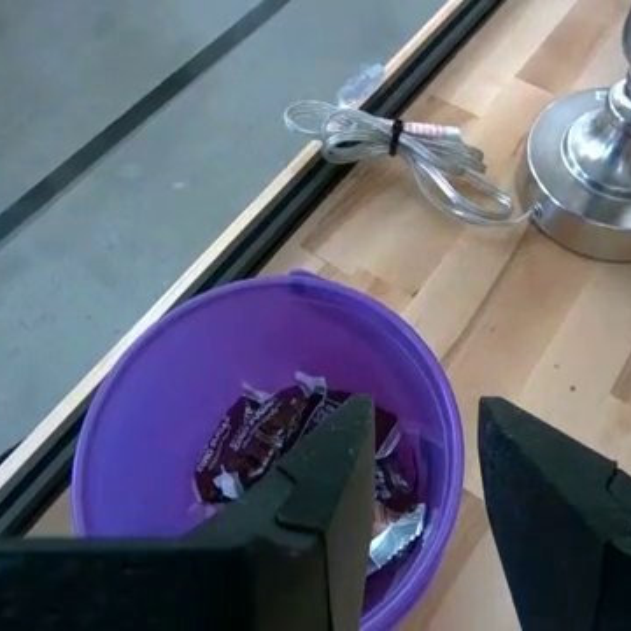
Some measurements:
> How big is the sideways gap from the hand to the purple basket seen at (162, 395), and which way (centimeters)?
Left 10.6 cm.
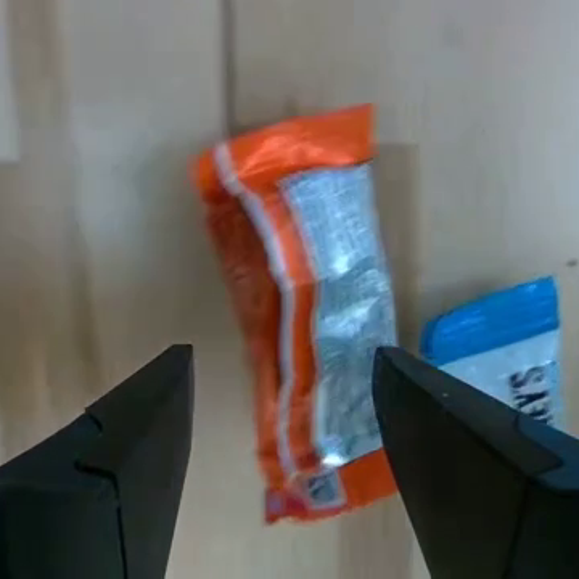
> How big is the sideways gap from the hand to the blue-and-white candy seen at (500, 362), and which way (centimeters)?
Right 4.6 cm.
